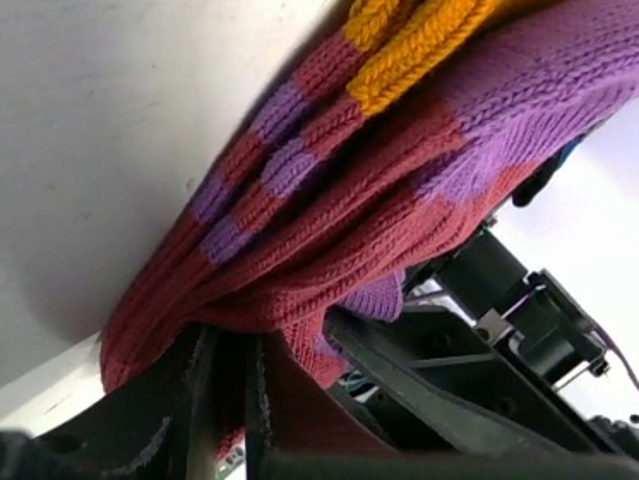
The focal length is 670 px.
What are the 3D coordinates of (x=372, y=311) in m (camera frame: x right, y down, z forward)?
(0.014, 0.020, 0.188)

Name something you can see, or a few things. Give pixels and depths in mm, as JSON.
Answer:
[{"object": "socks", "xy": [405, 151], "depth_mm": 109}]

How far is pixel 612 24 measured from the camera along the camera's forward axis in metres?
0.109

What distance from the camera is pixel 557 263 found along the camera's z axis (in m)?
0.835

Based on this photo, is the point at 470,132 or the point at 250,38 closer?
the point at 250,38

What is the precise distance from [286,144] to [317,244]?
0.071ft

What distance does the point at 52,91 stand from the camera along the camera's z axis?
0.061 m

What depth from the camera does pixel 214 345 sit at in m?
0.119

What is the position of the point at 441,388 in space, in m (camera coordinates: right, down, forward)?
(0.036, 0.045, 0.205)

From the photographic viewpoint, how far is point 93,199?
0.275ft

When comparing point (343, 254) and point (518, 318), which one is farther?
point (518, 318)

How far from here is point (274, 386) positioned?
0.316ft

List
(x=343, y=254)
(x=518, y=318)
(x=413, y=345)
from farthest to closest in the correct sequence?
(x=518, y=318) → (x=413, y=345) → (x=343, y=254)

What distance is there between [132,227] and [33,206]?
28mm

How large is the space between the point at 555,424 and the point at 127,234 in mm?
155

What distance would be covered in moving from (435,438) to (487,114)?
0.156 metres

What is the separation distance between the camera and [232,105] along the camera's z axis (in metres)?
0.093

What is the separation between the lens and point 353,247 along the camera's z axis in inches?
4.76
